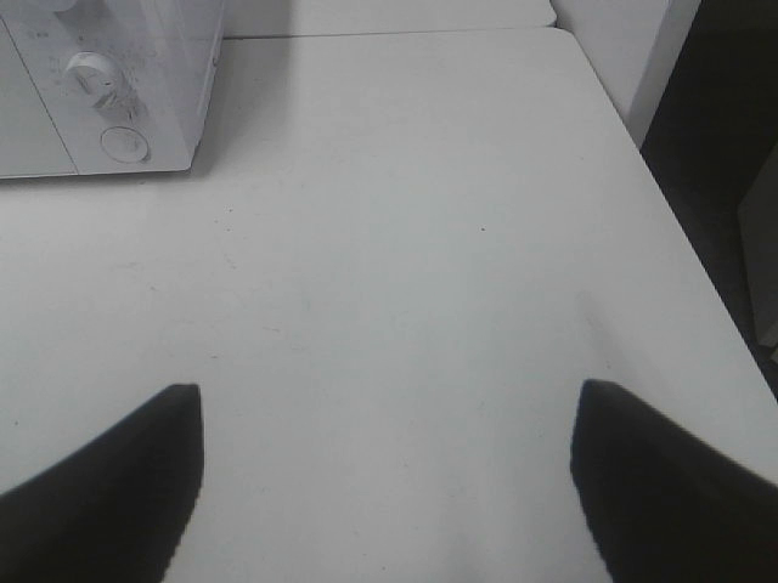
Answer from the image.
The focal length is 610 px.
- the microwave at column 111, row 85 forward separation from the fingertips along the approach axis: 0.352 meters
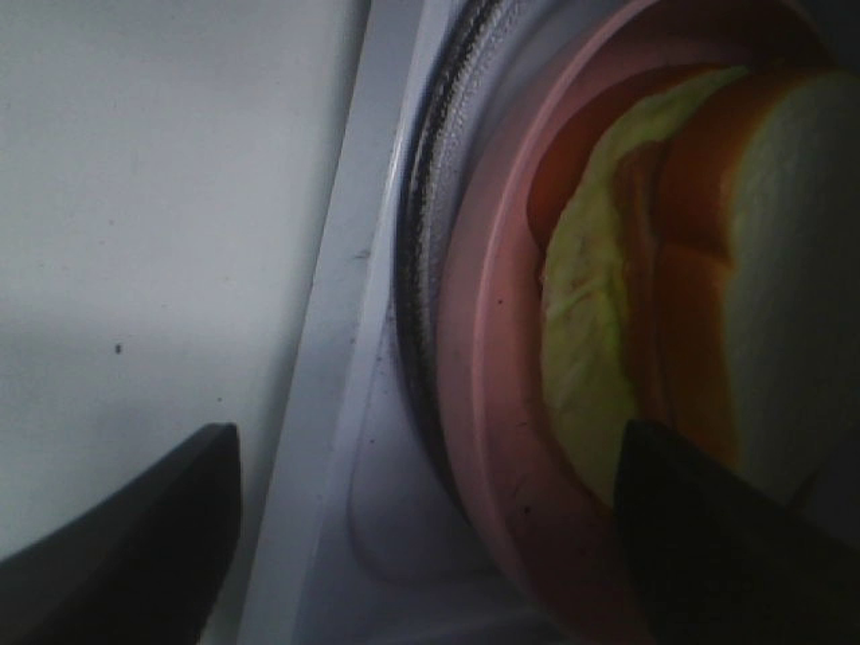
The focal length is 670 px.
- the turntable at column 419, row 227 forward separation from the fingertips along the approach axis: 0.072 meters
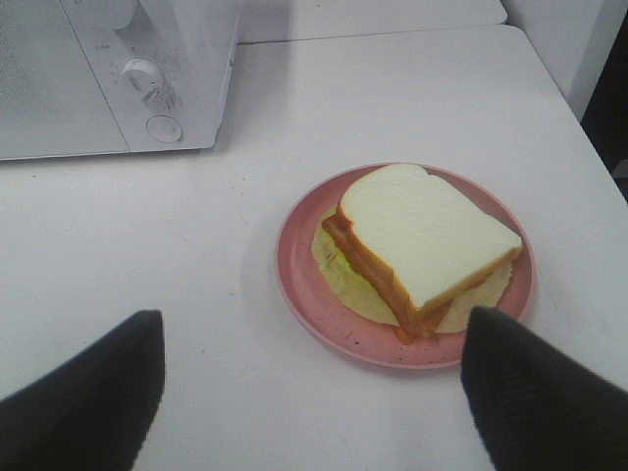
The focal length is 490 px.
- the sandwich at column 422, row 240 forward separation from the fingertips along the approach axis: 0.246 meters
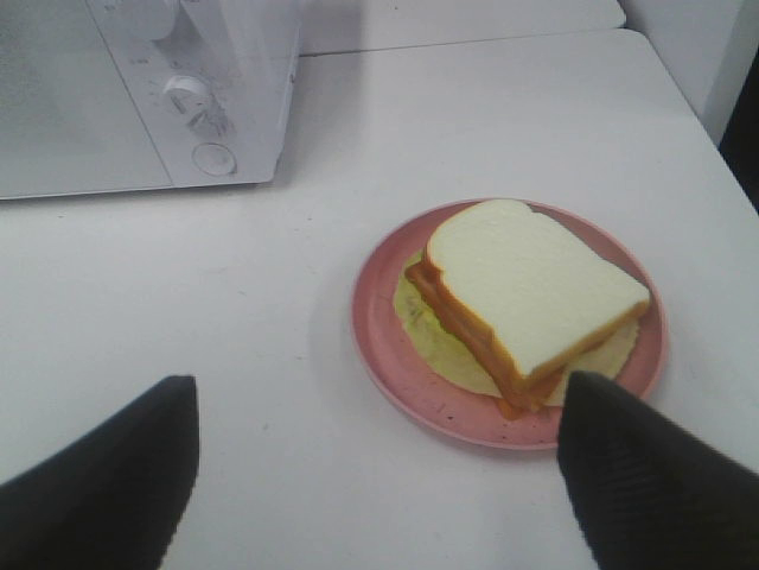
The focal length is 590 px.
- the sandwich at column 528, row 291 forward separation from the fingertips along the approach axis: 0.245 meters
